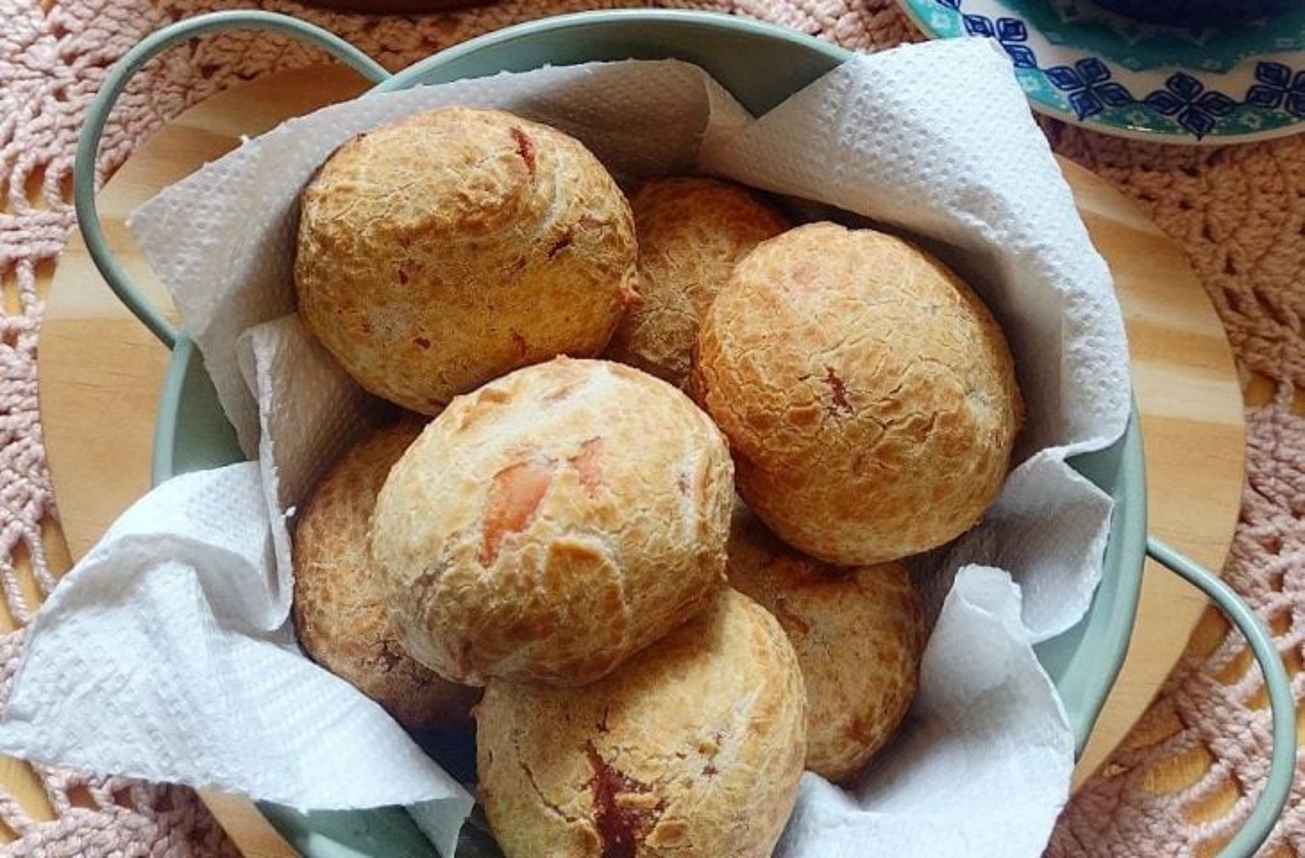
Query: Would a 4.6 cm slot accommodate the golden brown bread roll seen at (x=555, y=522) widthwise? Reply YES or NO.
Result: NO
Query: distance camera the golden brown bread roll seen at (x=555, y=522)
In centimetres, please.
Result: 33.9 cm
